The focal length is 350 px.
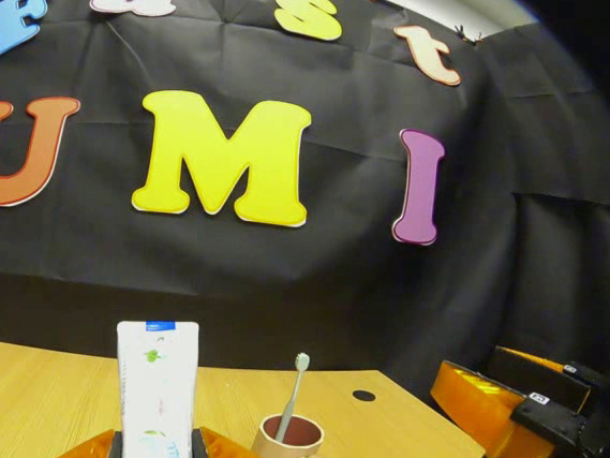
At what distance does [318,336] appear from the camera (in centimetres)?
72.2

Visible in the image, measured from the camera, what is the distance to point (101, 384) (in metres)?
0.419

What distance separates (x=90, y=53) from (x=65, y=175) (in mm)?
343

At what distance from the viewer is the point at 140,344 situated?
0.119 metres

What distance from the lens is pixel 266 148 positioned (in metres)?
0.682

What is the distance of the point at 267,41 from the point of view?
0.716 m

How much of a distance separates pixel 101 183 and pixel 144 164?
3.63 inches

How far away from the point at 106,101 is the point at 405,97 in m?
0.742

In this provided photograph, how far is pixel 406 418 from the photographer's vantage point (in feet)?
1.790

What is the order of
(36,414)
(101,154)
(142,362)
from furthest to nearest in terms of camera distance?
(101,154)
(36,414)
(142,362)

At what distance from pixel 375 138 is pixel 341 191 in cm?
19.1

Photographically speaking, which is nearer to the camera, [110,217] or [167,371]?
[167,371]

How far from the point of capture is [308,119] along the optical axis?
0.727 m

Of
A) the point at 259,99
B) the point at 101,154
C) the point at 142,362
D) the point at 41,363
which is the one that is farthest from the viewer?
the point at 259,99

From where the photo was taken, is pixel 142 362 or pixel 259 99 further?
pixel 259 99

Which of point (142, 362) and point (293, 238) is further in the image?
point (293, 238)

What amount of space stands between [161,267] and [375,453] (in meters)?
0.524

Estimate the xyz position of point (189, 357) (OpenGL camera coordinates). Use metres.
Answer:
(-0.045, -0.060, -0.126)

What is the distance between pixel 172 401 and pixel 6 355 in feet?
1.868

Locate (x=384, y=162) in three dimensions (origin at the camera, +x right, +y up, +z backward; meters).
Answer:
(0.199, 0.178, -0.792)

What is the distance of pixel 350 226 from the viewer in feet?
2.425

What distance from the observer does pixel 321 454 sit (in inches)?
15.08

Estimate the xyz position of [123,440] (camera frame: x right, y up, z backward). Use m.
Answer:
(-0.061, -0.091, -0.092)
